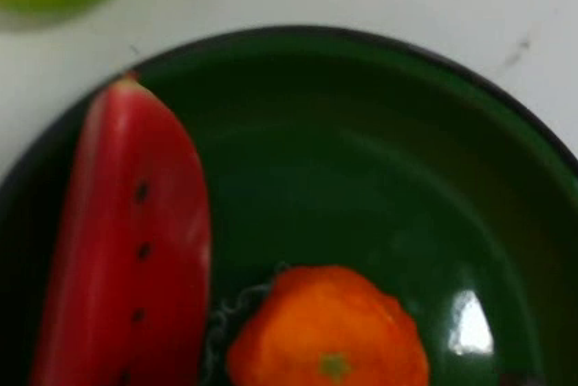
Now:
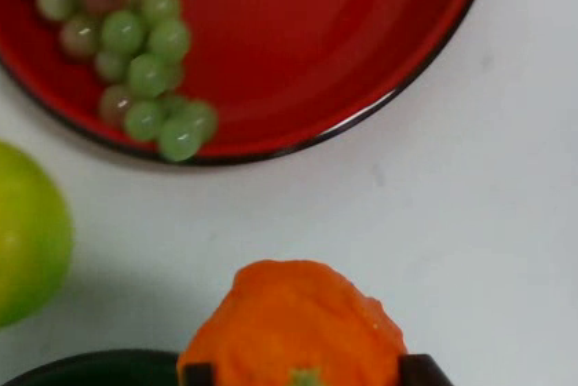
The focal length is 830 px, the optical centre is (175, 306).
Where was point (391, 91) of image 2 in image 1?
out of view
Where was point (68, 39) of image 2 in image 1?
out of view
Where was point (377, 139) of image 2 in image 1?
out of view
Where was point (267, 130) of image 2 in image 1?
out of view
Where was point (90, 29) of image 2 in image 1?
out of view
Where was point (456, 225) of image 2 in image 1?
out of view
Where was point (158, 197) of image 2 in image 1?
out of view
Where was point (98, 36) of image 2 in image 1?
out of view
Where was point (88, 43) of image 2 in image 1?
out of view
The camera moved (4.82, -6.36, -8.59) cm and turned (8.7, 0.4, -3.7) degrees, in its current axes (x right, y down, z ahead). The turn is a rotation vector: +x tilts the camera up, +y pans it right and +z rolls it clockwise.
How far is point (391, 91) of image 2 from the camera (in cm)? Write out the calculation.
In image 1: out of view, so can't triangulate
Depth ≈ 34.8 cm
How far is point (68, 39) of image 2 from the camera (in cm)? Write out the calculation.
In image 1: out of view, so can't triangulate
Depth ≈ 36.8 cm
